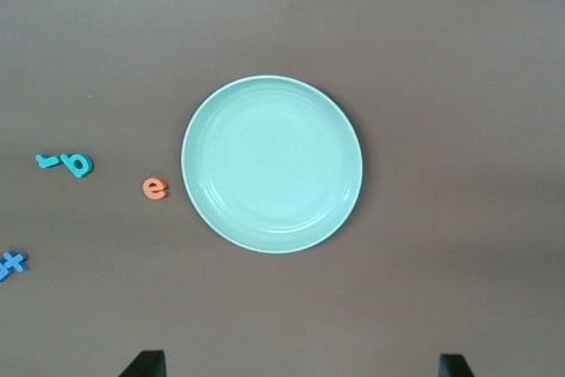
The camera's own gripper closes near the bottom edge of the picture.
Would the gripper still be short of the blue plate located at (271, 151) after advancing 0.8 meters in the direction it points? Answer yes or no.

No.

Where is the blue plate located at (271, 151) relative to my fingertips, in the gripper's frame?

0.059 meters left, 0.066 meters up, 0.366 meters forward.

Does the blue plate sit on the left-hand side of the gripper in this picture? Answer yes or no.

Yes.

